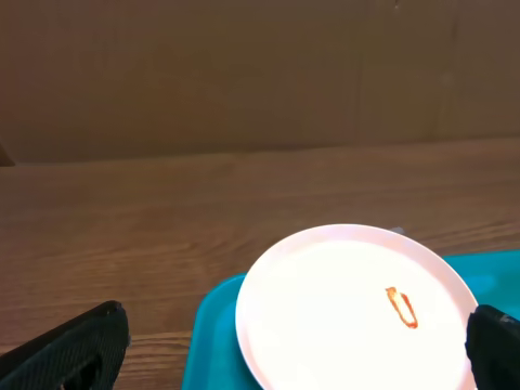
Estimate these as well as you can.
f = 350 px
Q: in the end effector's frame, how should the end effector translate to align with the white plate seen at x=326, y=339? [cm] right: 2.2 cm / down: 14.9 cm
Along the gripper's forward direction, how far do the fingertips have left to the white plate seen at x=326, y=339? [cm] 12.6 cm
